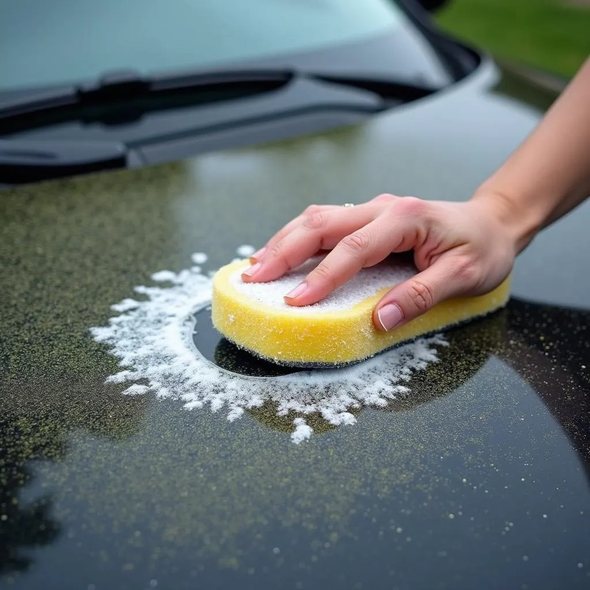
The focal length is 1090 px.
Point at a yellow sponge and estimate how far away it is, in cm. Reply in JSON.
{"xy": [327, 317], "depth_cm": 66.9}
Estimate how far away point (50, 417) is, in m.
0.631
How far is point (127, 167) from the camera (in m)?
0.924
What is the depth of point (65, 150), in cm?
89.4
